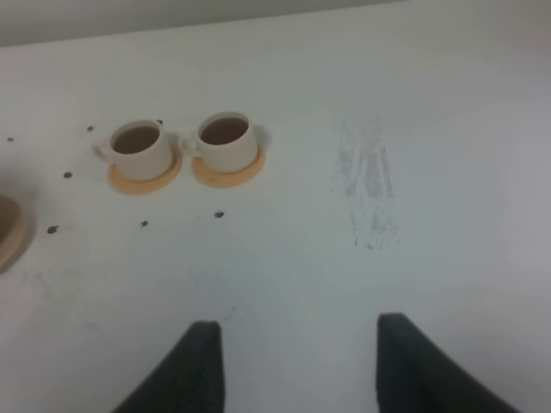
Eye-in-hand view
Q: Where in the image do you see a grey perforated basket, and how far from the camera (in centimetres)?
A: grey perforated basket not found
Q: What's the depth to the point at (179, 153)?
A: about 54.1 cm
